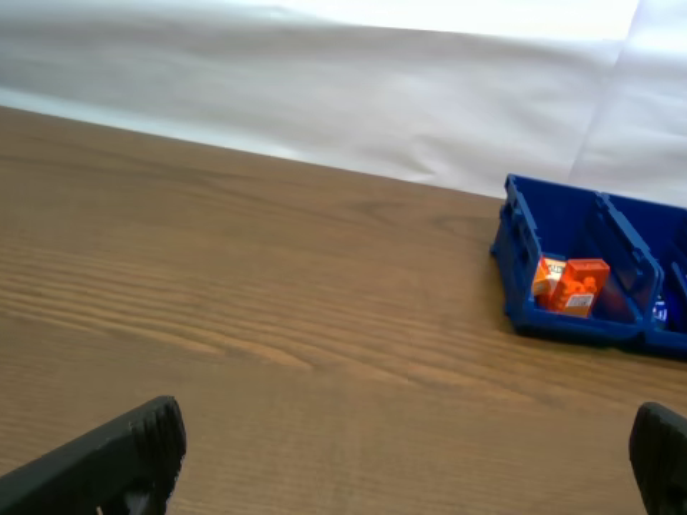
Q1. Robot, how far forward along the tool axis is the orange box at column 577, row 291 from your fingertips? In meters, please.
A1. About 0.267 meters.

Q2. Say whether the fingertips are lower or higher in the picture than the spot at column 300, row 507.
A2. Higher.

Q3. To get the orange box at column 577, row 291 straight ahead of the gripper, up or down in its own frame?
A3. Down.

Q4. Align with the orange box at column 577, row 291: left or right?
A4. Right.

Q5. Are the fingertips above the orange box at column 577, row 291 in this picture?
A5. No.

